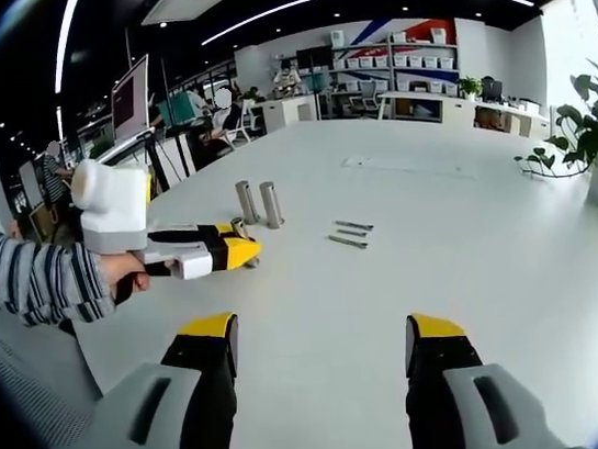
From where the picture was taken, the spot at pixel (288, 60) is about 471 centimeters away.
Measured from the camera, the bare table at (460, 244) is 24 centimeters away.
The estimated depth of the spot at pixel (426, 102) from the camera is 365 centimeters.
The bare table at (460, 244) and the spot at pixel (144, 348) sit about 39 centimeters from each other.
From the camera's viewpoint, the farther of the spot at pixel (194, 113) and the spot at pixel (250, 109) is the spot at pixel (250, 109).
Seen from the camera, the spot at pixel (144, 348) lies at a depth of 18 centimeters.
As the crow flies, the spot at pixel (202, 249) to the spot at pixel (426, 102) is 497 centimeters.
The image puts the spot at pixel (202, 249) at a depth of 20 centimeters.
